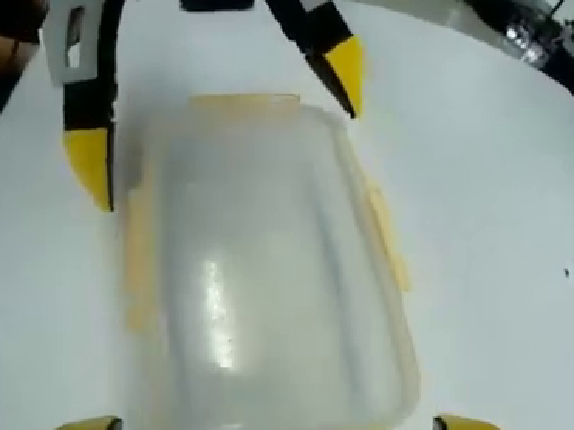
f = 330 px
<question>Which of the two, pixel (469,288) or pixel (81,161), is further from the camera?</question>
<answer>Pixel (469,288)</answer>
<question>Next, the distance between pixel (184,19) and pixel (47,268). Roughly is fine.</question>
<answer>34 centimeters</answer>
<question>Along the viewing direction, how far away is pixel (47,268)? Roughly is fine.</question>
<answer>17 centimeters</answer>
